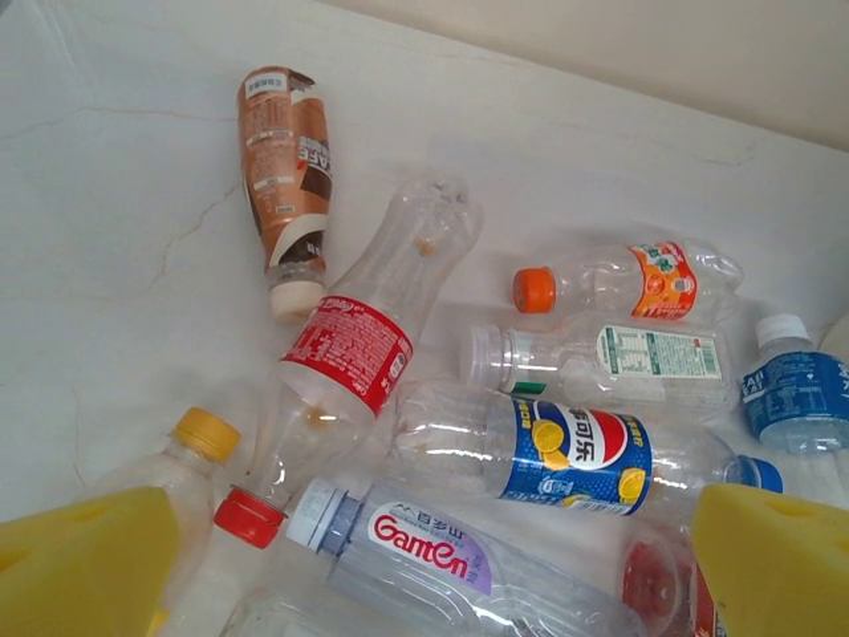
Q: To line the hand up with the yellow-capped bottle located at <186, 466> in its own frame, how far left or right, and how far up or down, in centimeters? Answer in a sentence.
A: The sideways and vertical offset from the gripper's axis to the yellow-capped bottle located at <186, 466> is 12 centimeters to the left and 10 centimeters down.
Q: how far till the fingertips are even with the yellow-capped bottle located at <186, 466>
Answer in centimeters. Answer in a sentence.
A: The approach depth from the fingertips to the yellow-capped bottle located at <186, 466> is about 12 centimeters.
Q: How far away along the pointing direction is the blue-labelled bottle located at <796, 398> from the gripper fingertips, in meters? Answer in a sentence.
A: The remaining forward travel before the fingers are even with the blue-labelled bottle located at <796, 398> is 0.20 meters.
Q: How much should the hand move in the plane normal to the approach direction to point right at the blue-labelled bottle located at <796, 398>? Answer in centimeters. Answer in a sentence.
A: To center the blue-labelled bottle located at <796, 398> on the tool axis, the gripper moves 23 centimeters to the right and 11 centimeters down.
